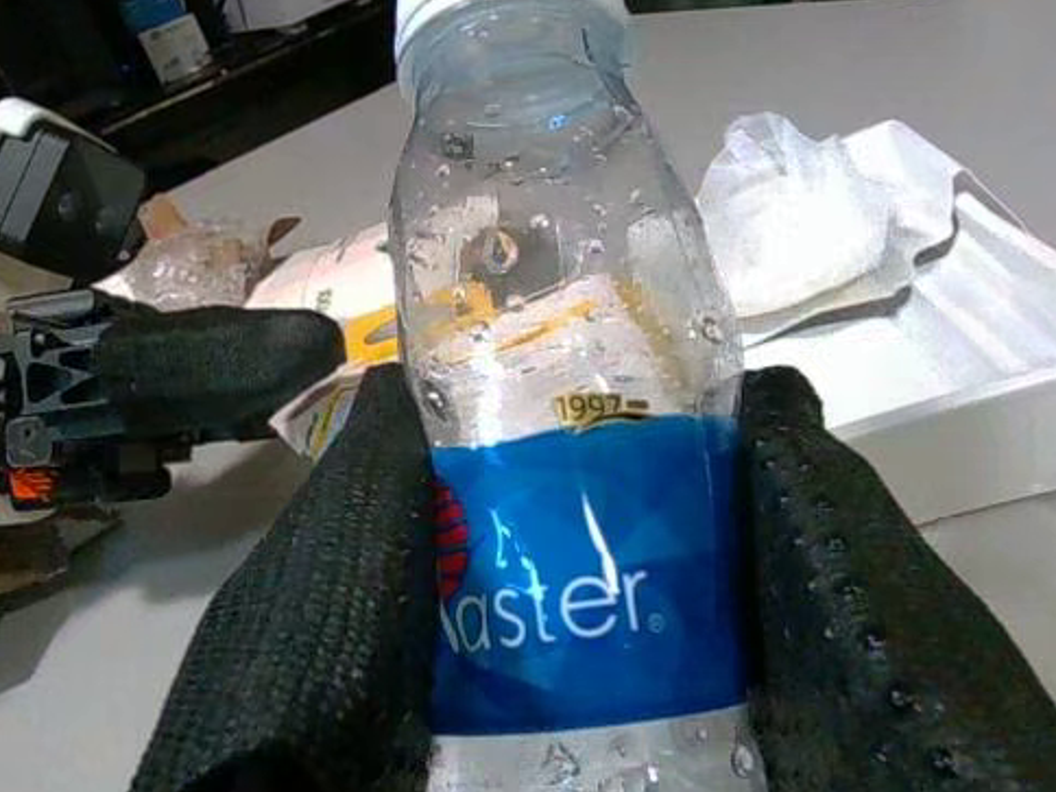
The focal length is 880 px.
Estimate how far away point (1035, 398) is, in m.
0.17
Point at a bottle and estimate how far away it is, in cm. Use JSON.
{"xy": [566, 537], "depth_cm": 7.2}
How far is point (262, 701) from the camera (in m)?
0.06
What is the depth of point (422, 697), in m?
0.07
